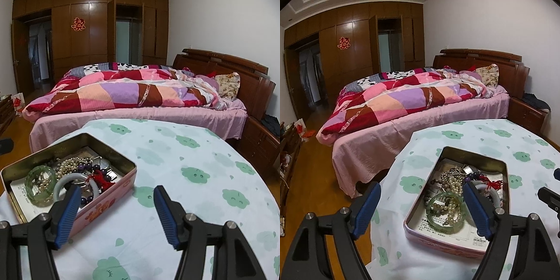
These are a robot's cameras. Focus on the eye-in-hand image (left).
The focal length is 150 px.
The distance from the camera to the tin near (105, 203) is 19.5 cm.
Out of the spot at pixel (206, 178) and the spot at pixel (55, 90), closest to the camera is the spot at pixel (206, 178).
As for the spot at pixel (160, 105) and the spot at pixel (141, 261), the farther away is the spot at pixel (160, 105).
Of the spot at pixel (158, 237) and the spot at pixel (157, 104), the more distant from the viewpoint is the spot at pixel (157, 104).
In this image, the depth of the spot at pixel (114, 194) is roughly 20.5 cm.
